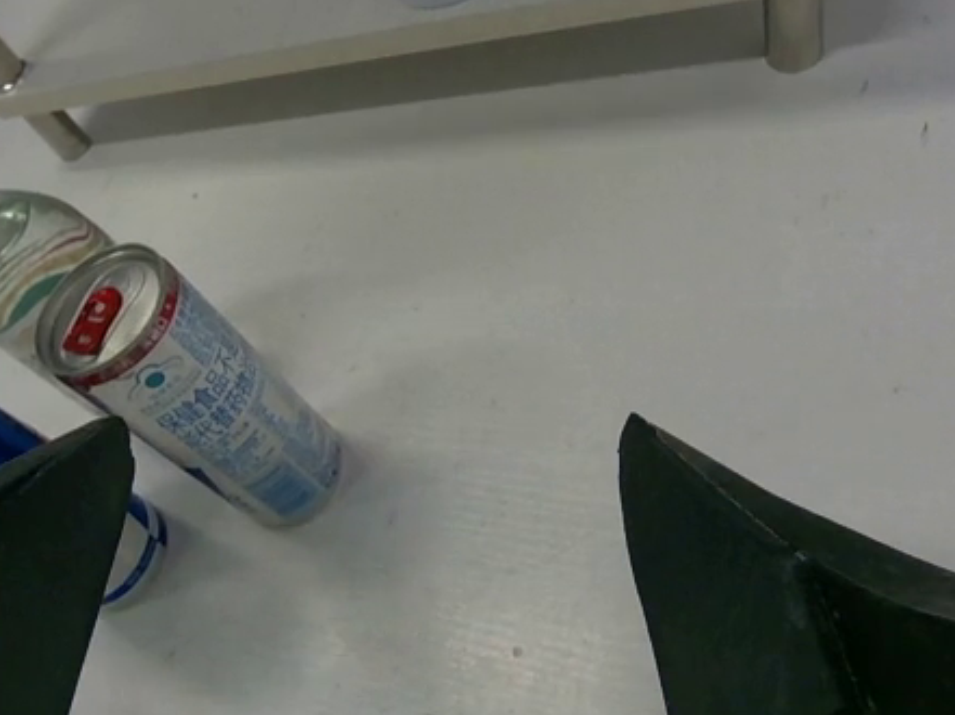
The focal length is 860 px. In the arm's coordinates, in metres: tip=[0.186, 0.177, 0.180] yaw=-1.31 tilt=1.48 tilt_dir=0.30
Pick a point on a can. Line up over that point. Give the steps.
Can: at (131, 336)
Spot straight below the gripper: (596, 671)
Offset right in the picture ≈ -0.106 m
Offset up in the picture ≈ 0.080 m
Picture right, in the arm's axes = (cos(yaw), sin(yaw)) = (cos(-1.31), sin(-1.31)) = (0.258, -0.966)
Picture up, in the arm's axes = (-sin(yaw), cos(yaw)) = (0.966, 0.258)
Move = offset right × picture right + offset up × picture up = -0.106 × (0.258, -0.966) + 0.080 × (0.966, 0.258) = (0.050, 0.123) m
New position = tip + move = (0.186, 0.177) + (0.050, 0.123) = (0.236, 0.300) m
Distance to move = √(0.050² + 0.123²) = 0.133 m
Already lined up (within 0.02 m)? 0.133 ≥ 0.02, so no
